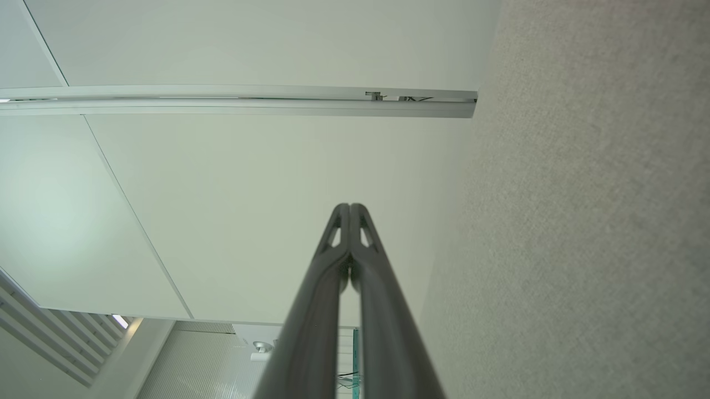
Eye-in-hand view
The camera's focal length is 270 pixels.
Prompt: Is the distance from the camera to pixel (549, 369) greater than the distance to pixel (610, 326)?
Response: Yep

Prompt: Compared with pixel (414, 32), is pixel (633, 218) closer to the camera?
Response: Yep

Prompt: Pixel (332, 25) is how far from the camera (centimeters)? Number only.
Response: 57.2

Prompt: What distance is pixel (288, 82) from the camera at (centimeters)? Number only.
Response: 64.8

